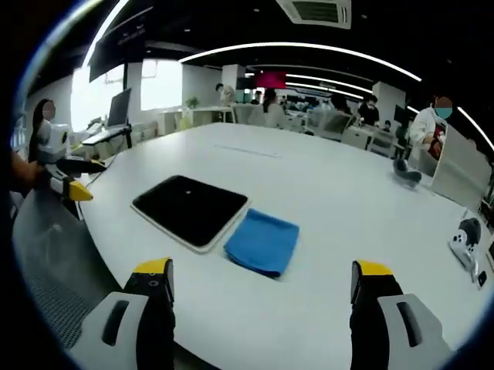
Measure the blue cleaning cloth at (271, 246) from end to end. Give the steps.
True span ~ 9.2 cm
Endpoints: (234, 232), (292, 254)
Span in the image = sqrt((292 - 234)**2 + (254 - 232)**2) = 62 px
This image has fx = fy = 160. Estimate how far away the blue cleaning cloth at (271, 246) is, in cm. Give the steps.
Depth = focal length * true span / span in the image = 160 * 9.2 / 62 = 23.7 cm
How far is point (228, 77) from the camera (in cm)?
552.7
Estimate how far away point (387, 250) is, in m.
0.214
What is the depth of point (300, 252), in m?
0.227
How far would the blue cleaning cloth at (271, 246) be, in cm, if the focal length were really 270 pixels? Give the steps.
Depth = focal length * true span / span in the image = 270 * 9.2 / 62 = 40.1 cm
